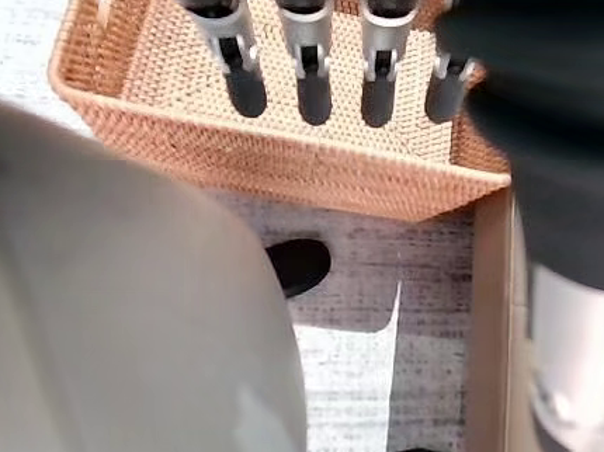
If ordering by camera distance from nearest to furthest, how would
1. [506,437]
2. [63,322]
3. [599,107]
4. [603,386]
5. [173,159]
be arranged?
[599,107] < [603,386] < [63,322] < [506,437] < [173,159]

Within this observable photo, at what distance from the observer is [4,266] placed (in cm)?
11.2

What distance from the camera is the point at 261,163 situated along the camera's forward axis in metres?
0.445

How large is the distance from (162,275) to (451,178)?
30.1cm

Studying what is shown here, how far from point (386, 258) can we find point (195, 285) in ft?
1.687

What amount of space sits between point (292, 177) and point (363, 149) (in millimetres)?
130

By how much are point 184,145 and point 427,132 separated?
0.286m

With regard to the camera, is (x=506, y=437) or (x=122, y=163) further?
(x=506, y=437)

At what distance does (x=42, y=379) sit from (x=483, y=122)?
11.3 cm

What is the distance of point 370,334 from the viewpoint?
1.933 feet

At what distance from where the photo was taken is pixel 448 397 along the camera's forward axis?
0.572 meters

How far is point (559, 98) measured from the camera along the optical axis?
5.7cm

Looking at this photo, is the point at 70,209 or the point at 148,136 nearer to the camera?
the point at 70,209

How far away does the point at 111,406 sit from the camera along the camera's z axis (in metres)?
0.123

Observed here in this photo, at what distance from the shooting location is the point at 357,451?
0.559m

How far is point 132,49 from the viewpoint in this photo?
552mm

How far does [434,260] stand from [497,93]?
574 millimetres

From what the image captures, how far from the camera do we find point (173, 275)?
0.147m

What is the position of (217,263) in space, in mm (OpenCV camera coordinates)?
(-25, 11, 135)

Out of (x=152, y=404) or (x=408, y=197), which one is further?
(x=408, y=197)

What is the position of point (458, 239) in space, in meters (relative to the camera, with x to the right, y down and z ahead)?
(0.231, 0.019, 0.621)

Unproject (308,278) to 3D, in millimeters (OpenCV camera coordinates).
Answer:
(9, 70, 575)

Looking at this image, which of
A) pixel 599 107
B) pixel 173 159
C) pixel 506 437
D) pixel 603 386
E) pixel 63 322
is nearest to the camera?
pixel 599 107
